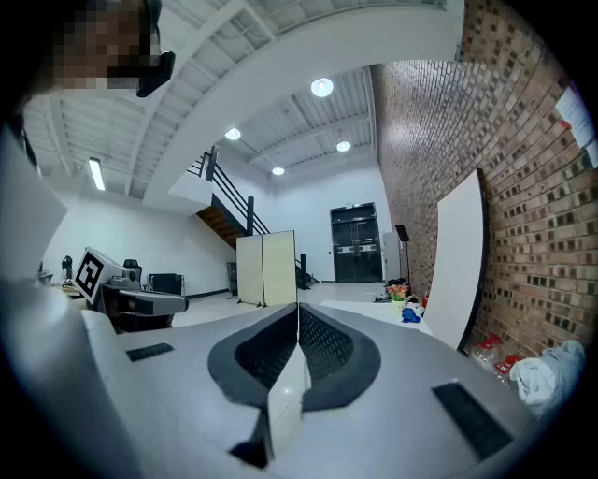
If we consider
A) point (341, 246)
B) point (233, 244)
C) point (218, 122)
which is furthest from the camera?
point (341, 246)

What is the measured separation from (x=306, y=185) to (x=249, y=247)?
179.76 inches

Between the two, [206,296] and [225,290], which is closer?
[206,296]

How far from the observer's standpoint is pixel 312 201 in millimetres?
6570

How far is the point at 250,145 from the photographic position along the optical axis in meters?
5.330

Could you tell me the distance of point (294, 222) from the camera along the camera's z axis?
6.790 metres

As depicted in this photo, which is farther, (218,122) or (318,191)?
(318,191)

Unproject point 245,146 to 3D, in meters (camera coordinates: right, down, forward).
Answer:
(-2.347, -3.864, 5.330)

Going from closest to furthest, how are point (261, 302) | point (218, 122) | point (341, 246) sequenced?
point (218, 122) → point (261, 302) → point (341, 246)

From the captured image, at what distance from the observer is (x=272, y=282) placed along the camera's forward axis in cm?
322.8

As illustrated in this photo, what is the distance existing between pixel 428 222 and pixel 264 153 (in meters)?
6.259

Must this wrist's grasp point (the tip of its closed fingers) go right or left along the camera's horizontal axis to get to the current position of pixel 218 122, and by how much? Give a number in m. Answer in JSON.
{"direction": "left", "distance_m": 0.794}

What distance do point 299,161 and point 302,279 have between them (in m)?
5.703

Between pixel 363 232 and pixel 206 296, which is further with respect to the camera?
pixel 363 232

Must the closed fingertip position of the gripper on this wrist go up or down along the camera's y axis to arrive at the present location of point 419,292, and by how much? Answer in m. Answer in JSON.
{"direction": "down", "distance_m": 1.144}

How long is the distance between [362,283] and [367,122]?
253.20 inches

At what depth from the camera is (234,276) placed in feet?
15.700

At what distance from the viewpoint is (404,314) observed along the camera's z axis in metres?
0.723

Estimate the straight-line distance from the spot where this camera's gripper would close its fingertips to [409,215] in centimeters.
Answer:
367.9

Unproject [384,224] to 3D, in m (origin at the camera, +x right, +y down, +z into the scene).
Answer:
(3.453, -0.407, 5.181)

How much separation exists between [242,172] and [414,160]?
604.4cm

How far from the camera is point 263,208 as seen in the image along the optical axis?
6.611 metres

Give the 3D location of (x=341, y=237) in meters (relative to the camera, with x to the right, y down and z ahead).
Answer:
(1.842, 0.091, 5.964)

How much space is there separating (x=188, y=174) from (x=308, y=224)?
5025mm

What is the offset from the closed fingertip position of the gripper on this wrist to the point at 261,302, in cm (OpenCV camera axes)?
(-95.3, 165.7, 318.8)

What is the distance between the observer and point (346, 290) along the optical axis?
4.419 meters

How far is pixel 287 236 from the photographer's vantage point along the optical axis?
3.202m
